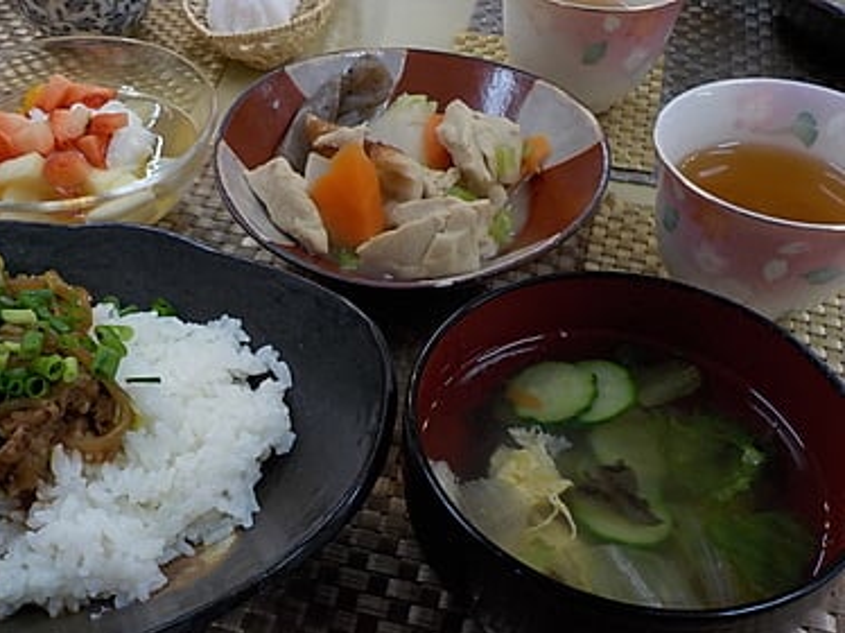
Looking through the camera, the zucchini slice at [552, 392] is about 21.7 in away.
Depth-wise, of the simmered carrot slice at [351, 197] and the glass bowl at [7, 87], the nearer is the simmered carrot slice.
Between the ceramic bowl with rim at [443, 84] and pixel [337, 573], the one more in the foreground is pixel [337, 573].
